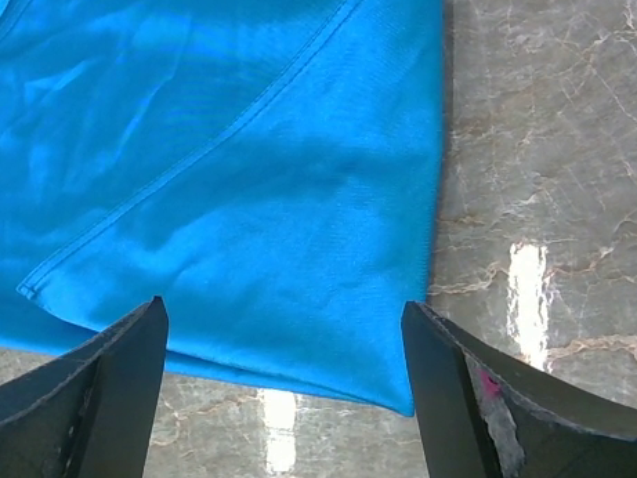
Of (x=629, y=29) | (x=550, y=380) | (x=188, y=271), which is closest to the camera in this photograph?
(x=550, y=380)

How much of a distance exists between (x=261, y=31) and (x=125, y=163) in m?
0.104

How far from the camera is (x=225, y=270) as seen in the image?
0.276m

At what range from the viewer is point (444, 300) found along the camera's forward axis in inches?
10.19

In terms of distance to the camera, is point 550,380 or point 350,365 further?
point 350,365

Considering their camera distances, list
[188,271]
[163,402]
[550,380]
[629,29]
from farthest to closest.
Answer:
1. [163,402]
2. [188,271]
3. [629,29]
4. [550,380]

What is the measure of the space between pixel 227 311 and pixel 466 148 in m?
0.141

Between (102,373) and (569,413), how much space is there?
7.7 centimetres

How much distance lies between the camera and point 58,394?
8.3 centimetres

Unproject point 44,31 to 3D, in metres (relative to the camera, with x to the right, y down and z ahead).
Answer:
(-0.158, -0.120, 0.302)

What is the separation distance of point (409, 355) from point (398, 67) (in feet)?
0.484

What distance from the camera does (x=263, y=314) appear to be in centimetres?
27.1

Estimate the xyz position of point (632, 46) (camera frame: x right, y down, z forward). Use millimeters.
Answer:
(132, -81, 233)

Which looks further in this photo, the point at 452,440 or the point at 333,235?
the point at 333,235

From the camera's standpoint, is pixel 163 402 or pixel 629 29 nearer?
pixel 629 29

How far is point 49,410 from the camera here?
76 mm

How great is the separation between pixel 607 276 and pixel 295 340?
0.144m

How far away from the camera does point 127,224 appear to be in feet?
0.945

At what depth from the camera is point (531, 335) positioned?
9.85 inches

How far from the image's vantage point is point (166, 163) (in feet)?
0.945

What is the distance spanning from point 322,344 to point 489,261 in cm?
8.8

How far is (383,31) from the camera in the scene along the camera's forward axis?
24.3 cm

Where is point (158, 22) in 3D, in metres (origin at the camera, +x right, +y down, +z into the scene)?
(-0.086, -0.116, 0.284)
